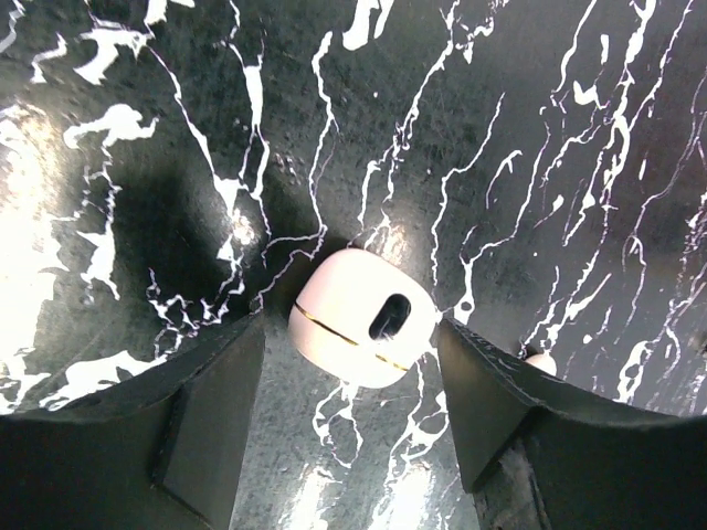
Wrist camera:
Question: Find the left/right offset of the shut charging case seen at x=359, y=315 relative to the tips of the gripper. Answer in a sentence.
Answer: The arm's lateral step to align the jaws with the shut charging case seen at x=359, y=315 is 0.3 centimetres to the right.

